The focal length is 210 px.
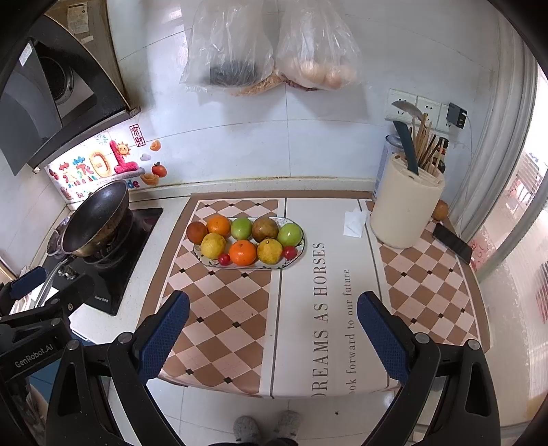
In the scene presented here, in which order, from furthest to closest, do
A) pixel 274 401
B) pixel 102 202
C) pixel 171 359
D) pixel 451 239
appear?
pixel 274 401
pixel 102 202
pixel 451 239
pixel 171 359

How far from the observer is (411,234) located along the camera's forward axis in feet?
1.446

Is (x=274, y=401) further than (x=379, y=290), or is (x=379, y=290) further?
(x=274, y=401)

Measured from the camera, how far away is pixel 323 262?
48.5cm

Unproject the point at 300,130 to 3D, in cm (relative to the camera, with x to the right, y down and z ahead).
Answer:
(7.4, -27.4, 51.7)

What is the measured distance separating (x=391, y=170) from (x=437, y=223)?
1.023 ft

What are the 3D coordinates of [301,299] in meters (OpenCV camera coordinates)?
(0.060, 0.140, 0.431)

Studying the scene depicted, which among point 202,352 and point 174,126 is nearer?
point 202,352

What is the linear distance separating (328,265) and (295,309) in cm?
13.2

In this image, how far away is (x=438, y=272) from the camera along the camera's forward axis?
1.376ft

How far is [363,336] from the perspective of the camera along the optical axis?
0.360 metres

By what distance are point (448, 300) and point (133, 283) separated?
32.55 inches

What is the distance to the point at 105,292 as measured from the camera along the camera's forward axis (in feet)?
1.502

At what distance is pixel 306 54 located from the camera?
11.36 inches

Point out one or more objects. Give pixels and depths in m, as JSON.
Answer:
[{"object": "checkered mat", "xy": [226, 309], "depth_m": 0.429}, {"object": "fruit-loaded white oval ceramic plate", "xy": [206, 261], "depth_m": 0.485}]

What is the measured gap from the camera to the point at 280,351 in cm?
36.2

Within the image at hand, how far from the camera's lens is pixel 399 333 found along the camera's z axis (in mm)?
73

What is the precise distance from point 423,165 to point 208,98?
0.552 metres
